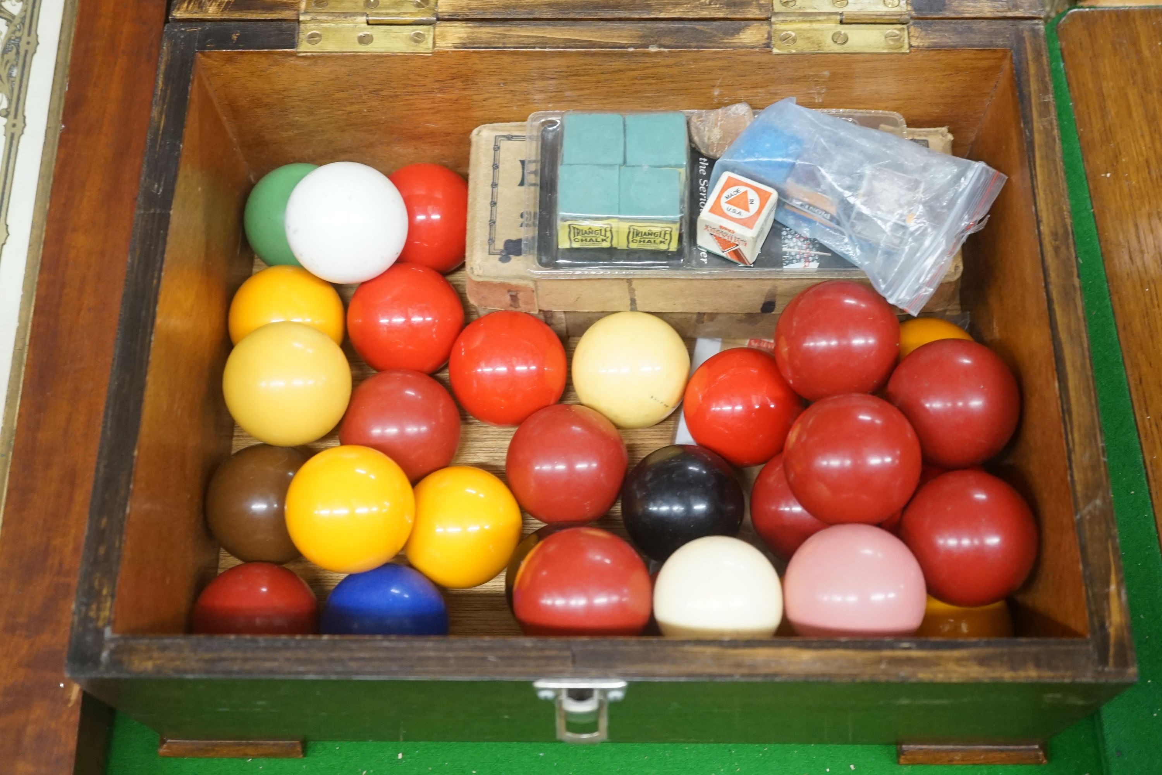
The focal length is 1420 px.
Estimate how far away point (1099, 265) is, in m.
0.63
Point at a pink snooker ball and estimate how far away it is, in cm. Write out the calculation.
Pixel: (854, 584)
Endpoints: (783, 582), (924, 588)
Apparent size = sqrt((924 - 783)**2 + (588 - 582)**2) = 141 px
True size ~ 5.3 cm
Depth = focal length * true size / apparent size = 1420 * 5.3 / 141 = 53.4 cm
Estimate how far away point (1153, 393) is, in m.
0.59
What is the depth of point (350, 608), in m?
0.56
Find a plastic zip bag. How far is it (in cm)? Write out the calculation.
Pixel: (866, 195)
Endpoints: (738, 137), (963, 240)
Apparent size = sqrt((963 - 738)**2 + (240 - 137)**2) = 247 px
True size ~ 10.5 cm
Depth = focal length * true size / apparent size = 1420 * 10.5 / 247 = 60.4 cm
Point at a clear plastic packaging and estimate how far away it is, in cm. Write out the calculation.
Pixel: (694, 198)
Endpoints: (526, 212), (903, 128)
Apparent size = sqrt((903 - 526)**2 + (212 - 128)**2) = 386 px
True size ~ 16.3 cm
Depth = focal length * true size / apparent size = 1420 * 16.3 / 386 = 60.0 cm
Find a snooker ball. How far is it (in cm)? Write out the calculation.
Pixel: (582, 586)
Endpoints: (513, 587), (650, 586)
Apparent size = sqrt((650 - 513)**2 + (587 - 586)**2) = 137 px
True size ~ 5.2 cm
Depth = focal length * true size / apparent size = 1420 * 5.2 / 137 = 53.9 cm
